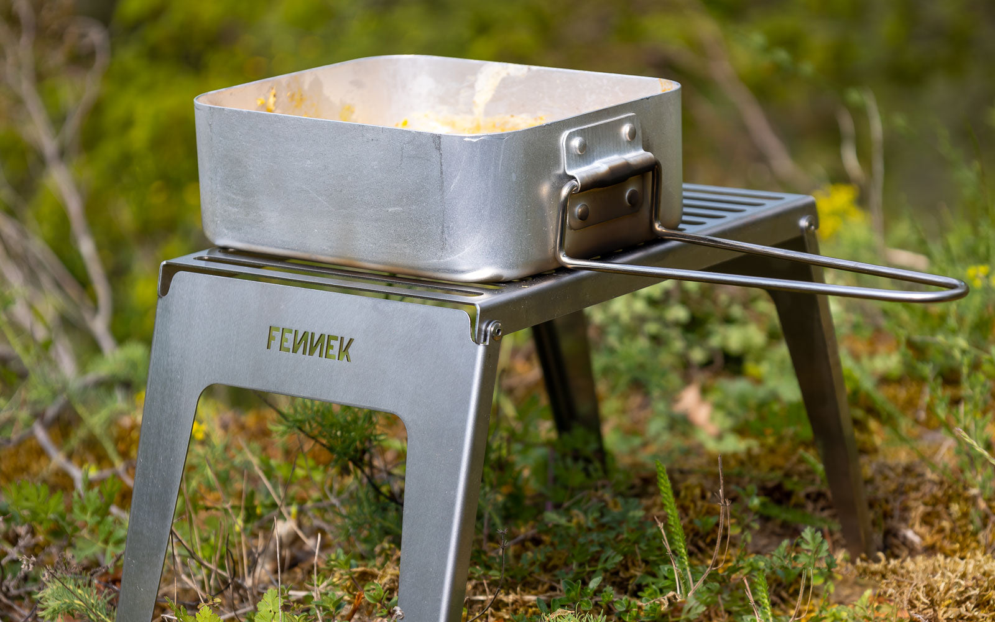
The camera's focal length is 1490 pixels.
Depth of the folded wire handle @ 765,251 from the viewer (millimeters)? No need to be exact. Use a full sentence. The folded wire handle @ 765,251 has a depth from the camera of 511 mm.
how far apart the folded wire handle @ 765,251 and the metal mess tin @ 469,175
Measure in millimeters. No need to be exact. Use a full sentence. The segment joining the folded wire handle @ 765,251 and the metal mess tin @ 469,175 has a length of 107 mm.
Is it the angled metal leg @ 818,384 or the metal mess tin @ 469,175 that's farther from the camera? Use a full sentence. In terms of distance to the camera, between the angled metal leg @ 818,384 and the metal mess tin @ 469,175 the larger belongs to the angled metal leg.
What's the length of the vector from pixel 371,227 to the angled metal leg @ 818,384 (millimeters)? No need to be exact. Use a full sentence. The straight-line distance between pixel 371,227 and the angled metal leg @ 818,384 is 224 mm.
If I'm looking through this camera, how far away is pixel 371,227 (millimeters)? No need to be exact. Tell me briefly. Along the camera's viewing axis, pixel 371,227 is 501 mm out.
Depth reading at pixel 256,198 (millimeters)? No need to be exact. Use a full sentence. Relative to the camera, pixel 256,198 sits at a depth of 517 mm.
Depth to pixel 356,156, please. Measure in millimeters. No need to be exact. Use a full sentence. Seen from the camera, pixel 356,156 lies at a depth of 496 mm.
